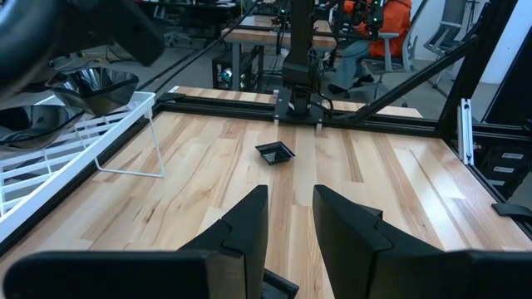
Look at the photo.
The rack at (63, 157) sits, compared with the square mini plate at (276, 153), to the left in the photo.
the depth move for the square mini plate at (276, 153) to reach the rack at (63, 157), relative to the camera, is closer
